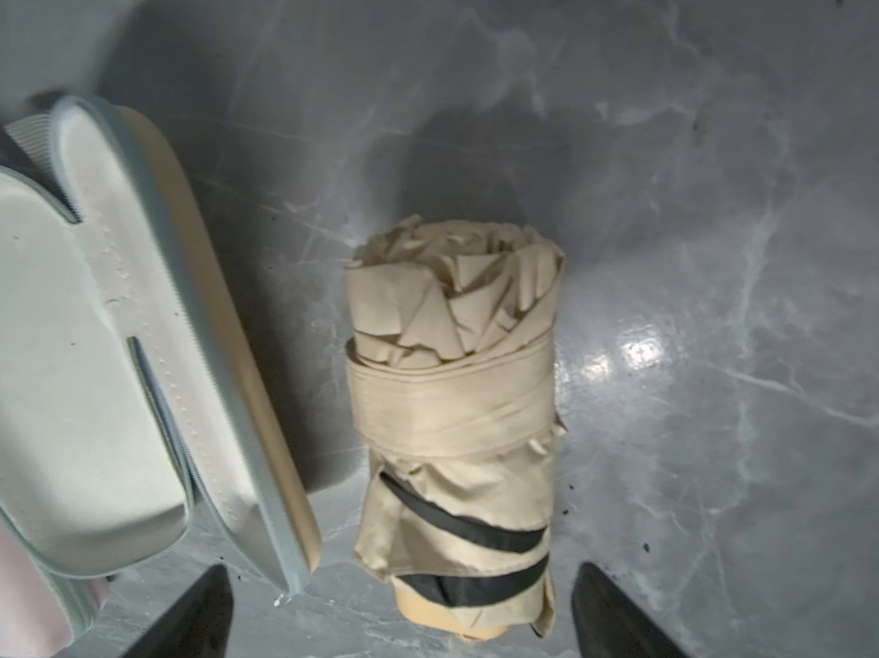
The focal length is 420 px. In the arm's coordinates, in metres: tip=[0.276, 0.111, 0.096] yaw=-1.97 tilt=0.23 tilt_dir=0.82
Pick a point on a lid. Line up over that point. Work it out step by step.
Lid: at (35, 315)
Going straight down, the gripper lands at: (422, 463)
Gap right in the picture ≈ -0.182 m
Gap up in the picture ≈ 0.025 m
Picture right, in the arm's axes = (cos(yaw), sin(yaw)) = (cos(-1.97), sin(-1.97)) = (-0.389, -0.921)
Picture up, in the arm's axes = (-sin(yaw), cos(yaw)) = (0.921, -0.389)
Move = gap right × picture right + gap up × picture up = -0.182 × (-0.389, -0.921) + 0.025 × (0.921, -0.389) = (0.094, 0.158) m
Goal = tip + move = (0.276, 0.111) + (0.094, 0.158) = (0.370, 0.269) m
Distance to move = √(0.094² + 0.158²) = 0.184 m
Lined up before the move (within 0.02 m)? 0.184 ≥ 0.02, so no
